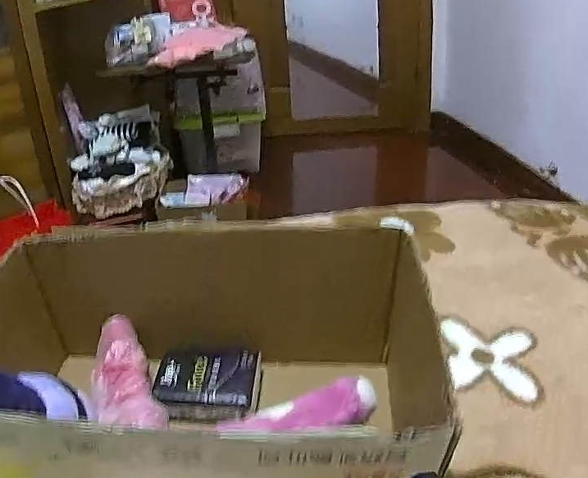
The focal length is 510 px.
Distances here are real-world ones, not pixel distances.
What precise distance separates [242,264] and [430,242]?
24.5cm

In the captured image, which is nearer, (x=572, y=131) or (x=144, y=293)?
(x=144, y=293)

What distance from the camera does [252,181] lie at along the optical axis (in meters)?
1.79

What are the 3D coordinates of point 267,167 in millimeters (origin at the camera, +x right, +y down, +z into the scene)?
(-93, -272, 1910)

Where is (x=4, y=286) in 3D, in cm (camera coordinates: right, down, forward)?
(-17.4, 2.4, 26.9)

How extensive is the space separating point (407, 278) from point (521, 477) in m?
0.14

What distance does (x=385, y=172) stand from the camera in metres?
1.89

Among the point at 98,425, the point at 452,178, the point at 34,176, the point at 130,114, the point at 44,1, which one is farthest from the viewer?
the point at 452,178

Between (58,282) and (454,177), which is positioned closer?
(58,282)

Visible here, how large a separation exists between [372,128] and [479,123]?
1.611 ft

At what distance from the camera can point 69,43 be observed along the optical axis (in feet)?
4.45

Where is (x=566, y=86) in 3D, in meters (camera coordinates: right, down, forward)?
(0.907, -0.526, 1.443)

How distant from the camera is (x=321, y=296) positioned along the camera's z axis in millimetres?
310

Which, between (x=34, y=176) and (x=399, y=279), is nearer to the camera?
(x=399, y=279)

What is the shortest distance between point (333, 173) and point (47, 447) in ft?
5.69

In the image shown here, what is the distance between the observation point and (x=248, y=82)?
155.4 cm

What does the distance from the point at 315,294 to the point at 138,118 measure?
1.33 meters

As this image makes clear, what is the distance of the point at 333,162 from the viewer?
1956 millimetres

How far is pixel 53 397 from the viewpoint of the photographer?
0.773ft

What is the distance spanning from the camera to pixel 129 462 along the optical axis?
0.18 metres

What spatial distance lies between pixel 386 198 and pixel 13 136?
3.910 feet

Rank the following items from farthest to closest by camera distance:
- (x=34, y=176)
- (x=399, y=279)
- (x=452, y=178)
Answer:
1. (x=452, y=178)
2. (x=34, y=176)
3. (x=399, y=279)

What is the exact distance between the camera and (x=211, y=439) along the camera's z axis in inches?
6.59
